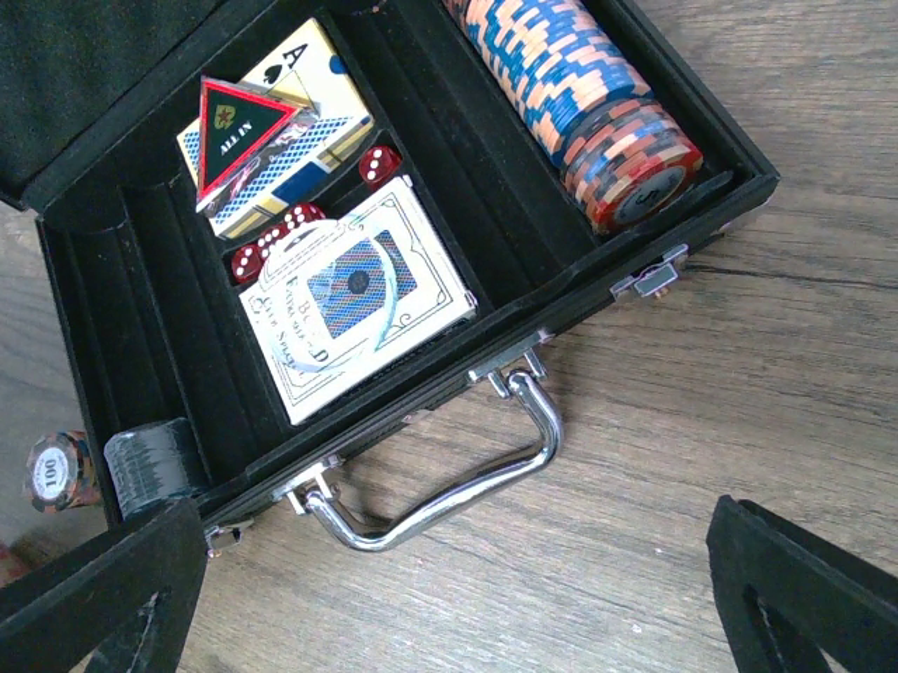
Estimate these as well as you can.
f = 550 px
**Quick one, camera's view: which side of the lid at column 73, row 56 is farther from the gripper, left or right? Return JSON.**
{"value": "left"}

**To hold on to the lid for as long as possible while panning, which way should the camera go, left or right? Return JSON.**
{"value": "left"}

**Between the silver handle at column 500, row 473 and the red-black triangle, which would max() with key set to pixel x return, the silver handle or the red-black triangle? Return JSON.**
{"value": "the silver handle"}

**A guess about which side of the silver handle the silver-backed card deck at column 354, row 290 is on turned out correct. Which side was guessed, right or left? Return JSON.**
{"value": "left"}

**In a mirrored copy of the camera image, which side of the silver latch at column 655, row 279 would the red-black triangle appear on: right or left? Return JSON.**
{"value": "right"}

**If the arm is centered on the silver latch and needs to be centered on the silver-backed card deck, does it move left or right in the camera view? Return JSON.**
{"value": "left"}

